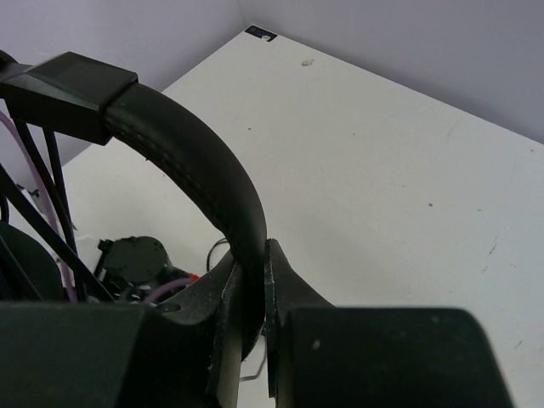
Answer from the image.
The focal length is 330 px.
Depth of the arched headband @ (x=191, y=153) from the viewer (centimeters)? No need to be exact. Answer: As far as I can tell, the arched headband @ (x=191, y=153) is 9 cm from the camera.
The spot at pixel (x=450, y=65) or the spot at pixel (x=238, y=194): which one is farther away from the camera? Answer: Of the pair the spot at pixel (x=450, y=65) and the spot at pixel (x=238, y=194), the one farther out is the spot at pixel (x=450, y=65).
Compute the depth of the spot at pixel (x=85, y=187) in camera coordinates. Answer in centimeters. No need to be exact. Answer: The spot at pixel (x=85, y=187) lies at roughly 76 cm from the camera.
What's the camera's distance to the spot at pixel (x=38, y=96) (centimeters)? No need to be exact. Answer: From the viewpoint of this photo, the spot at pixel (x=38, y=96) is 8 cm away.
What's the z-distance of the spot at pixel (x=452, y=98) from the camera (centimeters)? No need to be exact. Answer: The distance between the lens and the spot at pixel (x=452, y=98) is 65 cm.
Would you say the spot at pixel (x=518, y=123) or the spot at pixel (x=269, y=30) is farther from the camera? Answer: Between the spot at pixel (x=518, y=123) and the spot at pixel (x=269, y=30), the more distant from the lens is the spot at pixel (x=269, y=30).
